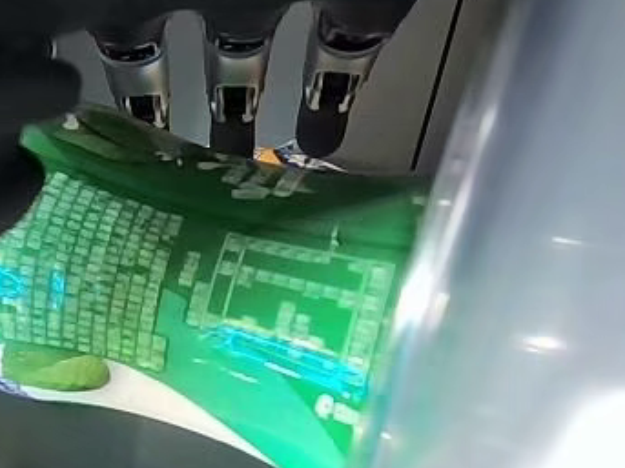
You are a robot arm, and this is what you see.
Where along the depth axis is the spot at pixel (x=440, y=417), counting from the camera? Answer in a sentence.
The depth is 8 cm.
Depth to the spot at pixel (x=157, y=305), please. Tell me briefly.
Estimated at 11 cm.
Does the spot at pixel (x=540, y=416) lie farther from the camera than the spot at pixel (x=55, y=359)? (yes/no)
no
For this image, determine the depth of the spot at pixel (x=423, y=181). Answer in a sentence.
The spot at pixel (x=423, y=181) sits about 8 cm away.
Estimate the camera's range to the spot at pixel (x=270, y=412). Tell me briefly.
Depth: 10 cm.
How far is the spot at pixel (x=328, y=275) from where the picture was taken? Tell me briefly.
Approximately 9 cm.
